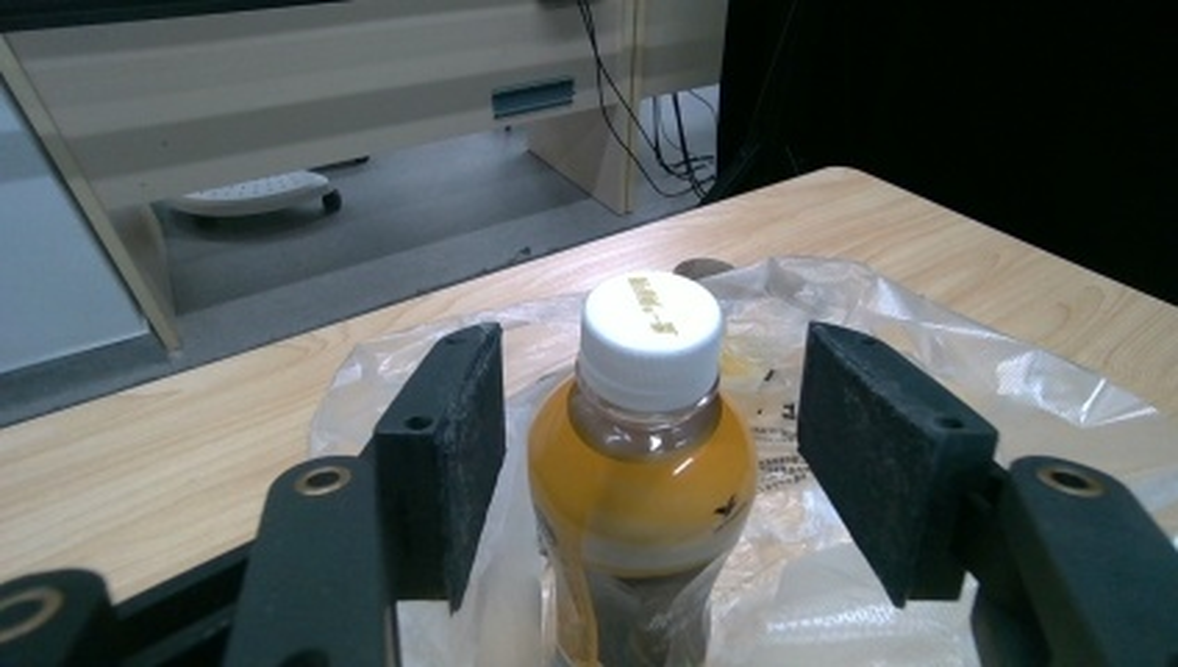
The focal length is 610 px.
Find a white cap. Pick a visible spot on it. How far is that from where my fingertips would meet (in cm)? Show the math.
Where the fingertips would meet: at (641, 374), depth ≈ 11.4 cm
White cap: at (651, 320), depth ≈ 12.3 cm
Forward = object depth − fingertip depth = 12.3 − 11.4 = 0.9 cm
Right of the fingertips ≈ 0.3 cm
Down from the fingertips ≈ -1.0 cm
Distance = √(forward² + right² + down²) = √(0.9² + 0.3² + (-1.0)²) = 1.4 cm
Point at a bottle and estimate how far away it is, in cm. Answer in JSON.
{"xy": [640, 443], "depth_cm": 13.0}
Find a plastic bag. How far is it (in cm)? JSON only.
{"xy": [804, 610], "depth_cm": 14.3}
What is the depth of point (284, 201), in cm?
162.1
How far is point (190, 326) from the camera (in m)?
1.332
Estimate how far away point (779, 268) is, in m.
0.279
